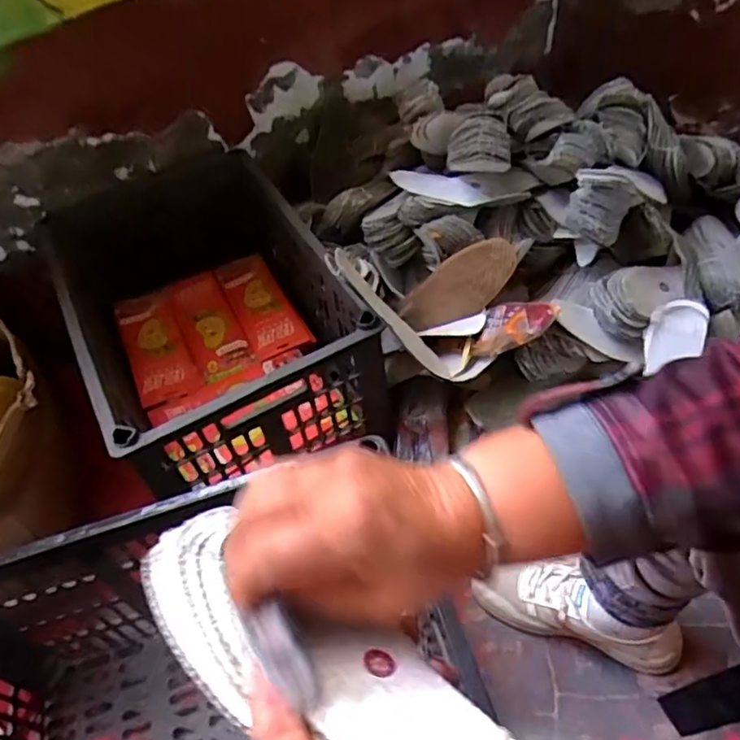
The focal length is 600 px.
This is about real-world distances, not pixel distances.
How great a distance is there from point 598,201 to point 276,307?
55.2 centimetres

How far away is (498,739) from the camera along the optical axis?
0.833 feet

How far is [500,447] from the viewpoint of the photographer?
1.026 ft

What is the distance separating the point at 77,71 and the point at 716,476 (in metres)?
1.052

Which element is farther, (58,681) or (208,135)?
(208,135)

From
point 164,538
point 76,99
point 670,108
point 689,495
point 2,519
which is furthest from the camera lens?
point 670,108

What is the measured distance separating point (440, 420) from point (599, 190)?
1.176ft

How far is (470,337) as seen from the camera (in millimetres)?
798

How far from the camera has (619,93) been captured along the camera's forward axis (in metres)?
0.797

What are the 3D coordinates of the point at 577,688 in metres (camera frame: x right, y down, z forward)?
(0.241, 0.370, 0.695)

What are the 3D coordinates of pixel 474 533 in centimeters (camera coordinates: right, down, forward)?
(4.8, 7.6, 27.8)

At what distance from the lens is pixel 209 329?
1.029 metres

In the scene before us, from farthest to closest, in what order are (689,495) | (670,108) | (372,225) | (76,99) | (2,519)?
(670,108), (76,99), (372,225), (2,519), (689,495)

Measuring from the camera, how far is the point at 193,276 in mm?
1123

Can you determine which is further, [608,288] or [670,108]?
[670,108]

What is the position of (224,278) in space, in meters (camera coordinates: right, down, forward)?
(-0.268, -0.169, 1.110)

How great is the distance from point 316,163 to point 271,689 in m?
1.123

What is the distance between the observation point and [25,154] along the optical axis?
2.883ft

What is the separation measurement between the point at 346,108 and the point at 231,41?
279mm

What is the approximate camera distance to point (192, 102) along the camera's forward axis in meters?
1.043

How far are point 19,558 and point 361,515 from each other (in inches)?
18.63

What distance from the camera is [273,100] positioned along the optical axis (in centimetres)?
111.8

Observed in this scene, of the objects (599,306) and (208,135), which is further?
(208,135)
